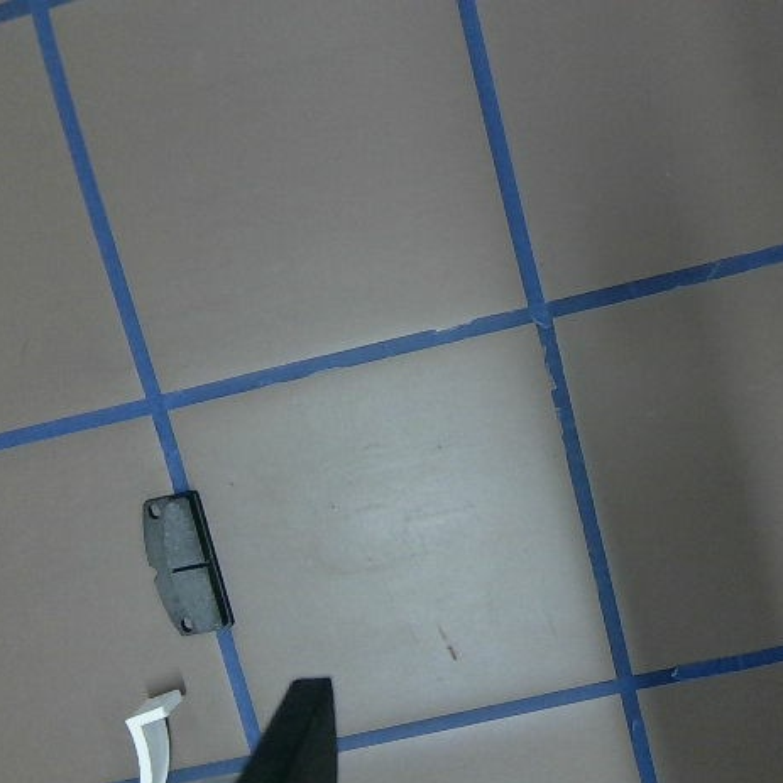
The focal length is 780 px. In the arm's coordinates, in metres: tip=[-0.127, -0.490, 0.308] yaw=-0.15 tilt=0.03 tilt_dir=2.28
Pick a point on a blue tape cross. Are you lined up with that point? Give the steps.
Blue tape cross: pixel (144, 371)
Going straight down, the gripper lands at: (546, 455)
Gap right in the picture ~ -0.242 m
Gap up in the picture ~ 0.056 m
Picture right, in the arm's axes = (cos(yaw), sin(yaw)) = (cos(-0.15), sin(-0.15)) = (0.989, -0.149)
Picture up, in the arm's axes = (-sin(yaw), cos(yaw)) = (0.149, 0.989)
Move = gap right * picture right + gap up * picture up = -0.242 * (0.989, -0.149) + 0.056 * (0.149, 0.989) = (-0.231, 0.091) m
Goal = tip + move = (-0.127, -0.490) + (-0.231, 0.091) = (-0.358, -0.399) m
Distance to move = sqrt((-0.231)**2 + 0.091**2) = 0.248 m
Lined up (within 0.02 m)? 0.248 >= 0.02, so no
